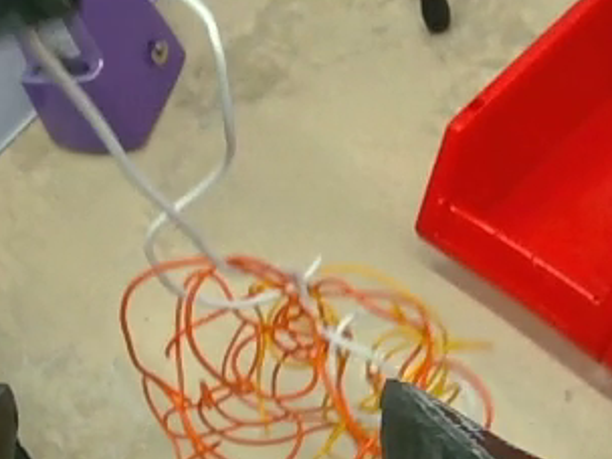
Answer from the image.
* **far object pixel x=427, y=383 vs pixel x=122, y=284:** Pixel x=122, y=284.
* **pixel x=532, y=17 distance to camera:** 21.8 inches.
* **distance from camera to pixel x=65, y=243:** 22.9 inches.
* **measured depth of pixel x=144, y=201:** 22.8 inches.
